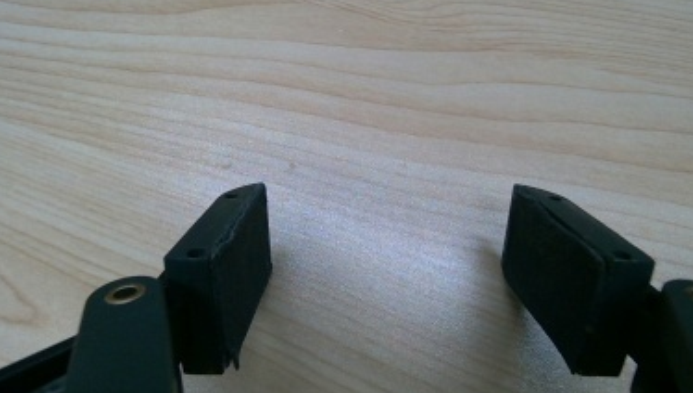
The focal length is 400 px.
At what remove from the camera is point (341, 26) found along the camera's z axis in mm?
152

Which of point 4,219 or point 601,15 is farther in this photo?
point 601,15

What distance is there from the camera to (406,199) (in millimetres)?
115

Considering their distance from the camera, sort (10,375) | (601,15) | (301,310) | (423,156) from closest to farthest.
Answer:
1. (10,375)
2. (301,310)
3. (423,156)
4. (601,15)

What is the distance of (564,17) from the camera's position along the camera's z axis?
0.154m

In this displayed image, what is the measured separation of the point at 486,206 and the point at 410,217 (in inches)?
0.88

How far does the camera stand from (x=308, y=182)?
0.119 metres

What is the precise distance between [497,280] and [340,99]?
7.5 centimetres

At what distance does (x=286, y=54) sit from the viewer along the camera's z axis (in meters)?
0.145

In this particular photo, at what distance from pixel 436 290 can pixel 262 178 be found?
5.9 cm

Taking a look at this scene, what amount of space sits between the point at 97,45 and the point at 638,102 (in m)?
0.192

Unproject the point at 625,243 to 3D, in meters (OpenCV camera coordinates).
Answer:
(0.046, 0.008, 0.065)

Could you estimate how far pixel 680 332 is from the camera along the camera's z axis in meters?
0.053

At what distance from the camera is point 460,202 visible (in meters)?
0.115

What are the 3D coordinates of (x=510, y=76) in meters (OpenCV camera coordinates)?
(0.057, -0.042, 0.139)

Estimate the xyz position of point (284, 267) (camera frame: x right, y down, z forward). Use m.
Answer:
(-0.016, 0.019, 0.106)

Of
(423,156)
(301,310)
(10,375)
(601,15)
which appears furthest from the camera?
(601,15)

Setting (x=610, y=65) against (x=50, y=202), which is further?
(x=610, y=65)

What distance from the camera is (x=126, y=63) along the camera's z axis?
14.4 cm

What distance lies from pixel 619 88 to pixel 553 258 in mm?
96

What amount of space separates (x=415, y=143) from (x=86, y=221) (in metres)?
0.098

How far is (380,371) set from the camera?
0.305 ft
